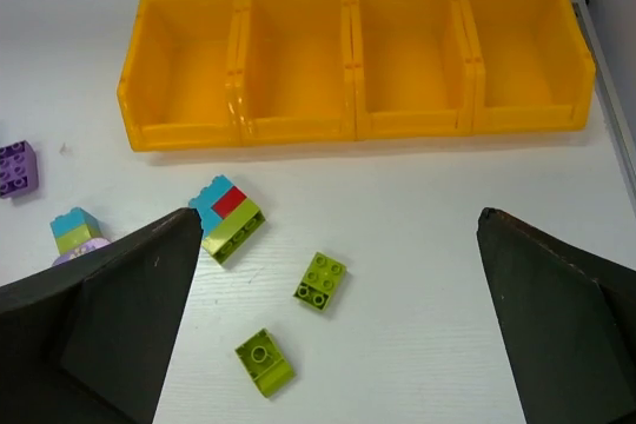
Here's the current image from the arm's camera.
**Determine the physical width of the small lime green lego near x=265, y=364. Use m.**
About 0.032 m across.

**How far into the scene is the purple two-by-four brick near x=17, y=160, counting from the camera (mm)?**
495 mm.

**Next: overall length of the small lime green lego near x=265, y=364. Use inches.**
I'd put the small lime green lego near x=265, y=364 at 1.8 in.

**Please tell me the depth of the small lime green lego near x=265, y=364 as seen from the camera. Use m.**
Estimated at 0.400 m.

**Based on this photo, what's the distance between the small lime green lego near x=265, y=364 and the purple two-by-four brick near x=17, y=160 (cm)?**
About 34.6 cm.

